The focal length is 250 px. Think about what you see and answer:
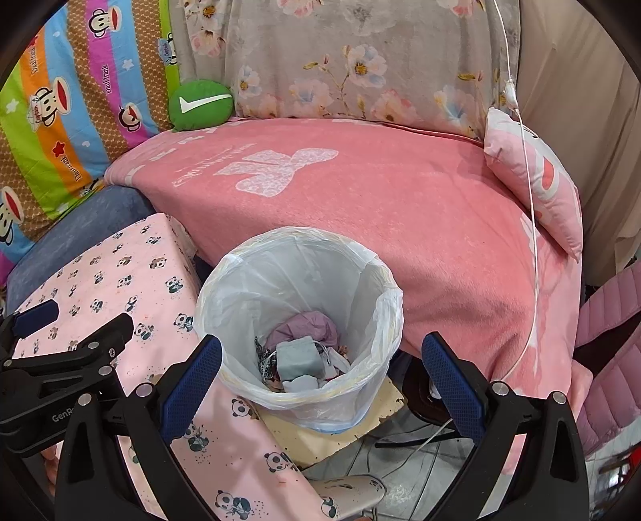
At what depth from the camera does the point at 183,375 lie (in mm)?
75

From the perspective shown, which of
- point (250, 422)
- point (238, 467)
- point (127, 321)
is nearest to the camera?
point (127, 321)

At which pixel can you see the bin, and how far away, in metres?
(298, 280), 0.420 metres

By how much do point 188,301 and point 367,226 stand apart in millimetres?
279

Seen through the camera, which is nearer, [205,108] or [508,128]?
[508,128]

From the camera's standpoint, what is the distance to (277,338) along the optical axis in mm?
460

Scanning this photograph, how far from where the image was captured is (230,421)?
0.654ft

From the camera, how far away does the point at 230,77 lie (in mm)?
899

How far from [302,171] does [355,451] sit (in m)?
0.94

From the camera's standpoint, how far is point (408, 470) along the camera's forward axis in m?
0.66

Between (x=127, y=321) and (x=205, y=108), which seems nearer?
(x=127, y=321)

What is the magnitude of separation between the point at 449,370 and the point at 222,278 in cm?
30.3

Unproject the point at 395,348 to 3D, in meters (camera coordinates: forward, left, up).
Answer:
(0.240, -0.075, -0.081)

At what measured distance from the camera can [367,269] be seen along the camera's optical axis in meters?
0.33

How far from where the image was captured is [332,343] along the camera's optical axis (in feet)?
1.45

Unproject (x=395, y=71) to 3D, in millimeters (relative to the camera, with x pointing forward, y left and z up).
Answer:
(612, -248, 671)

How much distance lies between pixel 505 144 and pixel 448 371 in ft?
1.76

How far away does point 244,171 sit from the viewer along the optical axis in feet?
1.65

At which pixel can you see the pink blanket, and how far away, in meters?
(400, 200), 0.408 meters
